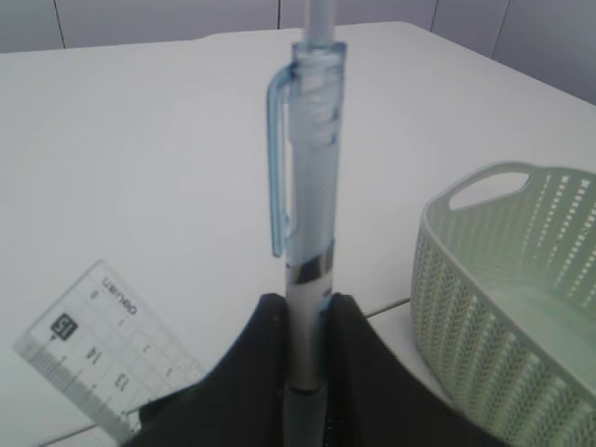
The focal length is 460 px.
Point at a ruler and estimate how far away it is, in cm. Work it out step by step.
Position in the image: (103, 350)
Edge pixels: (55, 300), (151, 400)
Apparent size = sqrt((151 - 55)^2 + (400 - 300)^2) = 139 px
Actual size: about 3.7 cm
Depth = focal length * actual size / apparent size = 460 * 3.7 / 139 = 12.2 cm
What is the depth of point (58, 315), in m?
0.110
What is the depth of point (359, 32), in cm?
85.9
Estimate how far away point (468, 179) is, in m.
0.269
